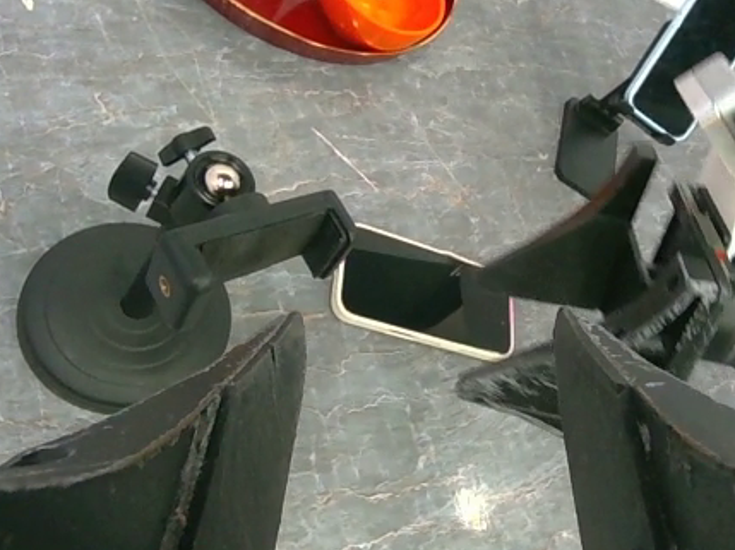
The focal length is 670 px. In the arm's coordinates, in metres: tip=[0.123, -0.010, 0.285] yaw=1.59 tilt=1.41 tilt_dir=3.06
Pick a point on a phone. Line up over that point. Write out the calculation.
Phone: pixel (398, 286)
Where the gripper would land: (155, 496)
Error right in the picture ≈ 0.139 m
Error up in the picture ≈ 0.152 m
Picture right, in the arm's axes = (cos(yaw), sin(yaw)) = (cos(1.59), sin(1.59)) = (-0.019, 1.000)
Picture up, in the arm's axes = (-sin(yaw), cos(yaw)) = (-1.000, -0.019)
Move = error right × picture right + error up × picture up = 0.139 × (-0.019, 1.000) + 0.152 × (-1.000, -0.019) = (-0.155, 0.136) m
New position = tip + move = (0.123, -0.010) + (-0.155, 0.136) = (-0.032, 0.126) m
Distance to move = √((-0.155)² + 0.136²) = 0.206 m
Already lined up (within 0.02 m)? 0.206 ≥ 0.02, so no
